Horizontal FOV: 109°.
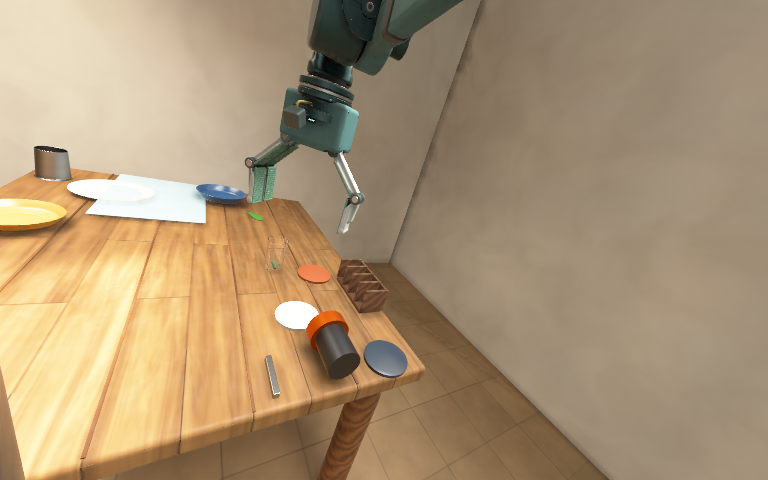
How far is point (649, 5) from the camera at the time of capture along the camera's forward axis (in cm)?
160.4

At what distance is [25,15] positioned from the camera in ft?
4.64

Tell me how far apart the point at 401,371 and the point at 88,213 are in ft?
4.42

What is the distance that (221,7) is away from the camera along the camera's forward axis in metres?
1.75

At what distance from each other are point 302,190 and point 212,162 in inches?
28.56

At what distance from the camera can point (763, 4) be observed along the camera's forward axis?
1.27 metres

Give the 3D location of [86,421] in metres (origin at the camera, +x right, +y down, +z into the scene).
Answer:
(-0.544, 0.332, 0.500)

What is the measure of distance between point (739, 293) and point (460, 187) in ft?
6.01

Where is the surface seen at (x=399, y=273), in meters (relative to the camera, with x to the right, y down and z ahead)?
(0.188, 0.407, 3.326)

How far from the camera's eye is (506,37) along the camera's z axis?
2362mm

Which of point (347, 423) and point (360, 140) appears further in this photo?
point (360, 140)

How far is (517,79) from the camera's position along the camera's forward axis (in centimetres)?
225.4

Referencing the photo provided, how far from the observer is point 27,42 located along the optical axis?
4.771ft

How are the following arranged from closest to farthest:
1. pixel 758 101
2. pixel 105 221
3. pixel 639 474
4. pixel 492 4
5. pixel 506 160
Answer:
pixel 105 221
pixel 758 101
pixel 639 474
pixel 506 160
pixel 492 4

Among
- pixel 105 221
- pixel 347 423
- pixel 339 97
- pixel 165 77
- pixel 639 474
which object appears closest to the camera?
pixel 339 97

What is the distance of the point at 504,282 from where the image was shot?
7.331 feet

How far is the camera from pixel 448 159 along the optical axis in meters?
2.82

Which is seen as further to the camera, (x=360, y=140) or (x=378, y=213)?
(x=378, y=213)

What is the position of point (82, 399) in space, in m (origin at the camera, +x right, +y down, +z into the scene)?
(-0.583, 0.308, 0.528)

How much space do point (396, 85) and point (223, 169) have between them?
1.68m

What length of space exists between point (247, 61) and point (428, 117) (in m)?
1.70

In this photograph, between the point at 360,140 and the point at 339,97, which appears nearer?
the point at 339,97

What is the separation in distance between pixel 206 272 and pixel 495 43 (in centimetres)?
288.8
